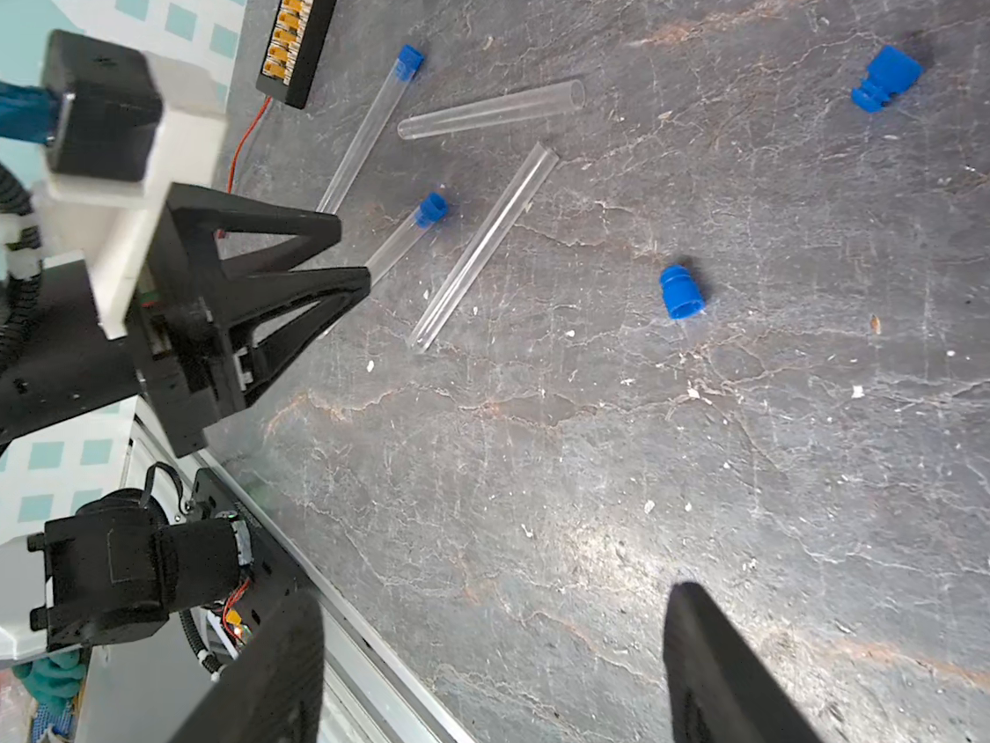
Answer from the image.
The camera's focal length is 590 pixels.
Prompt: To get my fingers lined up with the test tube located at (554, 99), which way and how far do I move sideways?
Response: Right: 3.5 cm

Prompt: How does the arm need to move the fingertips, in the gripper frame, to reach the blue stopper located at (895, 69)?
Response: Right: 15.2 cm, up: 6.1 cm, forward: 17.3 cm

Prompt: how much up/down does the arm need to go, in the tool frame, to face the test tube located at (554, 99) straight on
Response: Up: 3.5 cm

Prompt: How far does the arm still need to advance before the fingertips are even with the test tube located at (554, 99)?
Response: About 27.8 cm

